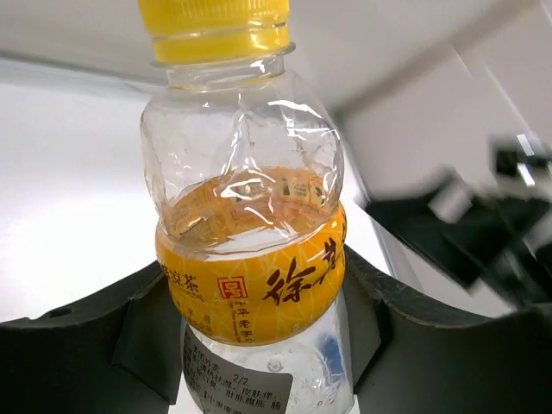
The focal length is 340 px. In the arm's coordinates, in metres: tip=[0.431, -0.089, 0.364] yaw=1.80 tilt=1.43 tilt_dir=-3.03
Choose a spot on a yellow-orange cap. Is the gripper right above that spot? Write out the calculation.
Yellow-orange cap: pixel (191, 30)
Spot straight below the gripper: (75, 336)
Error right in the picture: about -0.071 m, ignoring height (the point only appears right of the landing spot because of the viewpoint)
Error up in the picture: about 0.018 m
Picture right, in the arm's axes = (cos(yaw), sin(yaw)) = (cos(1.80), sin(1.80)) = (-0.227, 0.974)
Picture up, in the arm's axes = (-sin(yaw), cos(yaw)) = (-0.974, -0.227)
Move = error right * picture right + error up * picture up = -0.071 * (-0.227, 0.974) + 0.018 * (-0.974, -0.227) = (-0.001, -0.073) m
Goal = tip + move = (0.431, -0.089) + (-0.001, -0.073) = (0.430, -0.162) m
Length of the move = sqrt((-0.001)^2 + (-0.073)^2) = 0.073 m
Lined up (within 0.02 m)? 0.073 >= 0.02, so no
